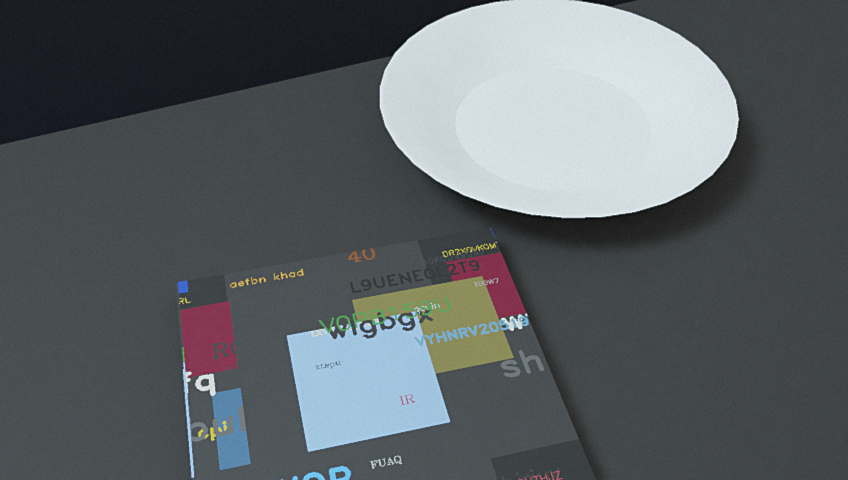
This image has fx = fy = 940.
measured distance the plate at (558, 108) to the spot at (665, 325): 14.5 centimetres
the plate at (558, 108) camera range: 48.8 centimetres
farther of the spot at (305, 458) and the spot at (199, 120): The spot at (199, 120)
the spot at (523, 238) vs the spot at (301, 356) nearer: The spot at (301, 356)
3D distance between the spot at (305, 458) and the spot at (523, 238): 15.0 centimetres
distance from camera to the spot at (45, 383): 37.1 centimetres
estimated 3D distance, the spot at (45, 383) to the spot at (50, 353): 1.5 centimetres
the spot at (50, 353) depth from viewpoint: 38.1 centimetres
